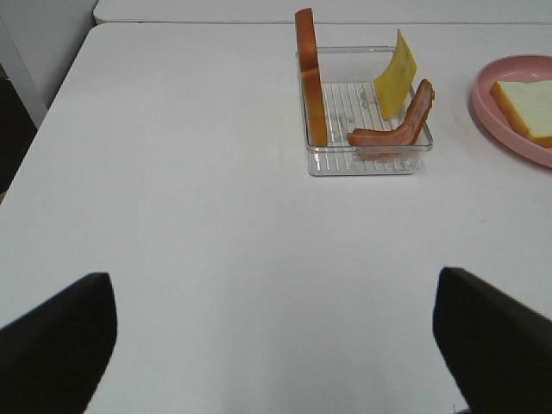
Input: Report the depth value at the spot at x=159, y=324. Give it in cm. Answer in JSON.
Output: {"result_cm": 36.6}
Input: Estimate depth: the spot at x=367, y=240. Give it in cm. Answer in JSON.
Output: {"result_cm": 42.6}
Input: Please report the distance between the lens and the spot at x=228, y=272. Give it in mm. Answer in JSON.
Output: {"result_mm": 399}
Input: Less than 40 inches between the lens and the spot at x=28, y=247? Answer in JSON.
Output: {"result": true}
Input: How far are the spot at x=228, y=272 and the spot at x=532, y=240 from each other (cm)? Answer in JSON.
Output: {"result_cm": 30.3}
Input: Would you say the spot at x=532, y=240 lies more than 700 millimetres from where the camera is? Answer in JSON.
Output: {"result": false}
